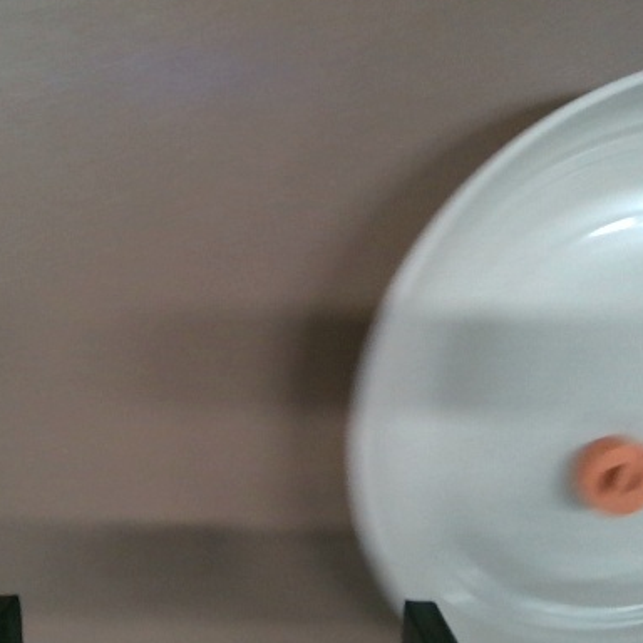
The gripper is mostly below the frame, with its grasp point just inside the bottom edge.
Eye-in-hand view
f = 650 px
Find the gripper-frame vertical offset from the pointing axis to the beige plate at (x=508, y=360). 0.061 m up
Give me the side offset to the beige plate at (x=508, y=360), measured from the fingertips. 0.088 m right
